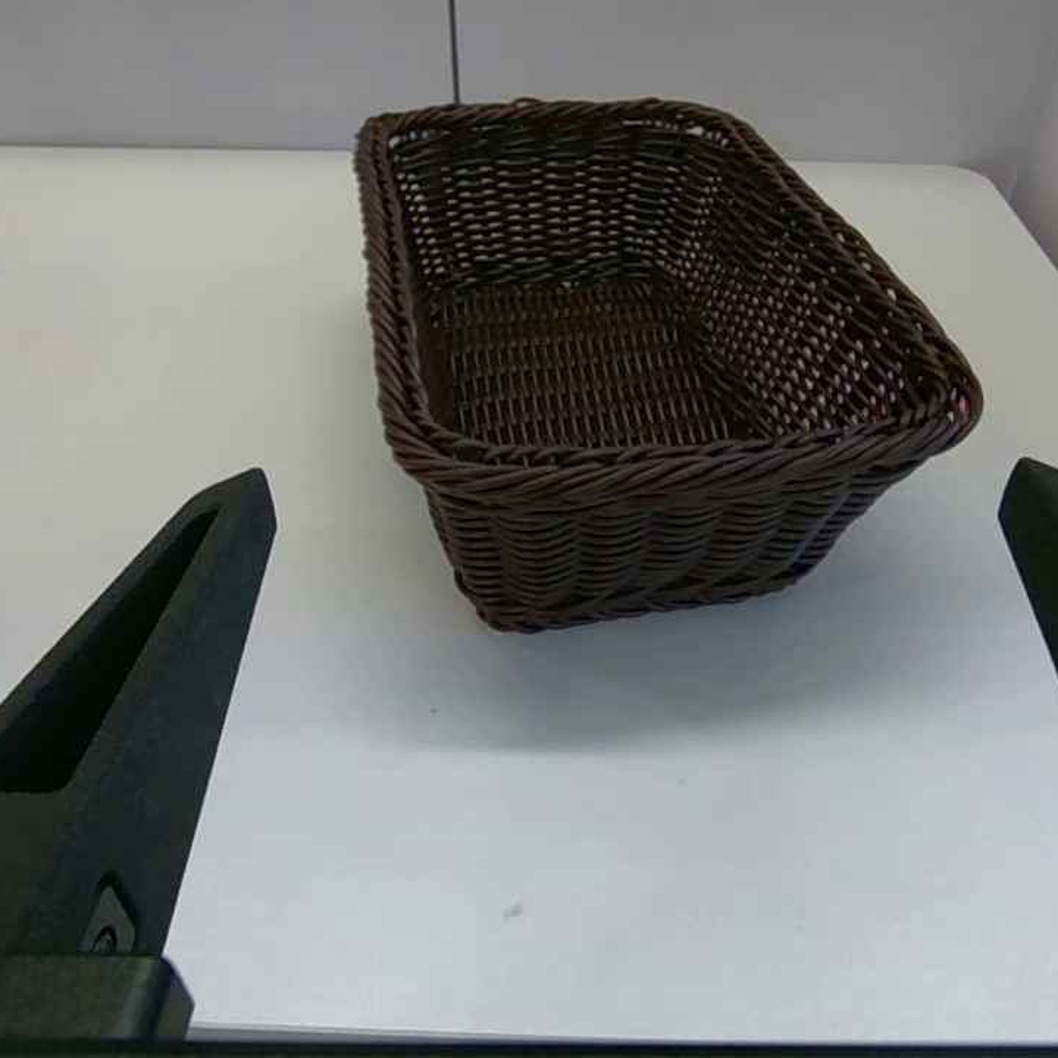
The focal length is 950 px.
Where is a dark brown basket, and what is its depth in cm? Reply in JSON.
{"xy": [673, 376], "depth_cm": 49.9}
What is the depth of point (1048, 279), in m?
0.62
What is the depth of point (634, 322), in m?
0.54
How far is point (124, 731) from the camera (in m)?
0.08
